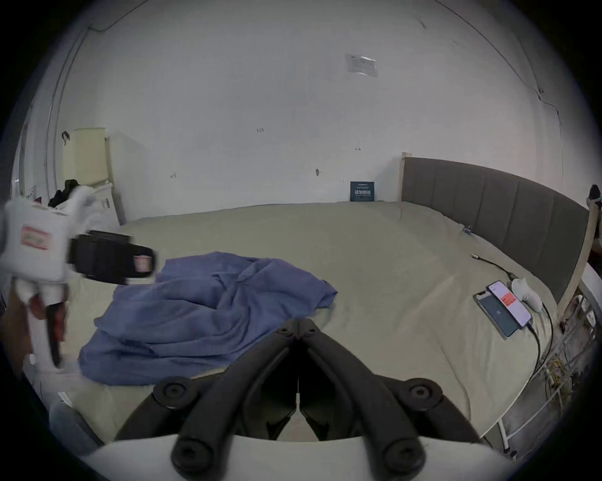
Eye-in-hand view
Quick one: depth of pixel (374,290), in mm? -> 340 mm
Looking at this photo, what's the depth of pixel (284,314), in mm? -> 269 mm
Roughly how far is pixel (193,201) from pixel (331,302) in the actual scene, in mm? -> 1140 mm
Is pixel (193,201) nearer the camera than pixel (436,281), or is it the reverse? -> pixel (436,281)
